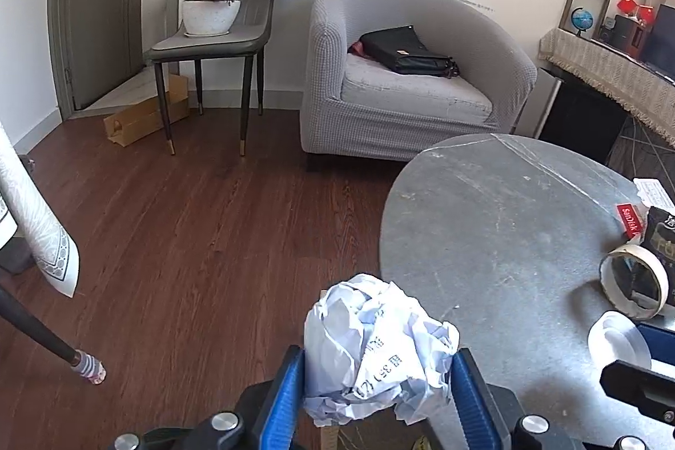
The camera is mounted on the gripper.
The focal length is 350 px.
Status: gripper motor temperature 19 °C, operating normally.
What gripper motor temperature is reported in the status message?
The reported gripper motor temperature is 19 °C.
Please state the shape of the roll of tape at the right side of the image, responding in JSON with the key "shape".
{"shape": "ring"}
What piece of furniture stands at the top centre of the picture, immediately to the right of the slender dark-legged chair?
It is a grey upholstered armchair.
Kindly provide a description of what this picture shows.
A gripper with blue-padded fingers holds a crumpled piece of printed white paper beside a grey rounded table, in a room with a dark reddish-brown wood-look floor, an armchair and a chair.
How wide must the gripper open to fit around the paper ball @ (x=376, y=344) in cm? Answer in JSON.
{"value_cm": 5.2}
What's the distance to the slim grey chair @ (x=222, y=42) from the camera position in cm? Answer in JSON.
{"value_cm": 89.5}
